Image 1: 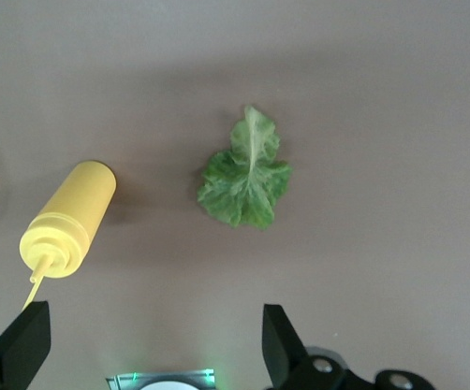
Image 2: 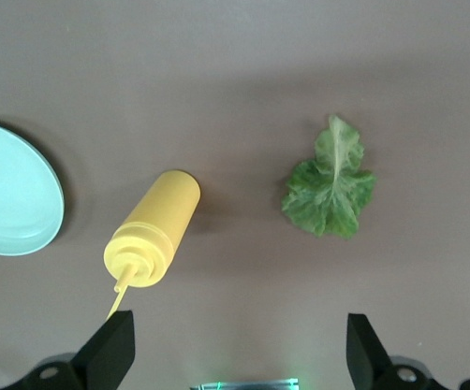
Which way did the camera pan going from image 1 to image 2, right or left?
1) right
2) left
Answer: 2
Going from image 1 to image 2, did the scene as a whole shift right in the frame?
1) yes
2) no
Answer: 1
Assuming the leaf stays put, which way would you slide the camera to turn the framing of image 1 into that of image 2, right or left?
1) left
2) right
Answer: 1
